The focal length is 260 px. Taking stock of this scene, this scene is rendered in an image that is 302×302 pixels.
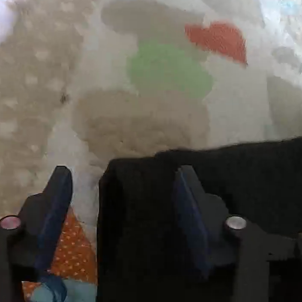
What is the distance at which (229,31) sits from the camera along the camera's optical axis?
1.126 ft

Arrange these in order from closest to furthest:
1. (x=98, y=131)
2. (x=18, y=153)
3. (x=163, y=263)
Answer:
1. (x=163, y=263)
2. (x=18, y=153)
3. (x=98, y=131)

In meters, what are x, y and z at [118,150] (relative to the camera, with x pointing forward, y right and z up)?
(0.219, -0.027, 0.000)

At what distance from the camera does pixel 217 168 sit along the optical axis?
0.19 m

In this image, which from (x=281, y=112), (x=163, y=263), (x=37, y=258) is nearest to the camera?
(x=37, y=258)

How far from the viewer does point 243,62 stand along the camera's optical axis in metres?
0.32

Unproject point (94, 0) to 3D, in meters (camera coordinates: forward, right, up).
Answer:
(0.307, -0.073, 0.200)

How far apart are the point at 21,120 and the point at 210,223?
0.610 feet

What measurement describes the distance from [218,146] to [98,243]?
5.50 inches

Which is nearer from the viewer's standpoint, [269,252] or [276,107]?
[269,252]

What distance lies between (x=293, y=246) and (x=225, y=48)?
299mm

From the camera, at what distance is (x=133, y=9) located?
1.036 feet

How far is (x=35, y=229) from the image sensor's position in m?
0.08

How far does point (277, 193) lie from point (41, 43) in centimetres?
27.7

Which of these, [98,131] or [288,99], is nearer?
[98,131]

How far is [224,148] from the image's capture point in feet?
0.70

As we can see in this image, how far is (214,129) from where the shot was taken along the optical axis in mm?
252

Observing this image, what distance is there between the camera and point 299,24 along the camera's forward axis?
41.8 centimetres

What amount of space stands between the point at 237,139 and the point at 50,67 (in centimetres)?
20.0

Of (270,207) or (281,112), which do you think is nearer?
(270,207)

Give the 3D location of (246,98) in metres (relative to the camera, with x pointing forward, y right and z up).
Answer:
(0.284, 0.110, 0.056)

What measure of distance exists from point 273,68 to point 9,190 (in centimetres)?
34.4

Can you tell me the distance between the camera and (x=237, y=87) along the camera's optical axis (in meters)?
0.29
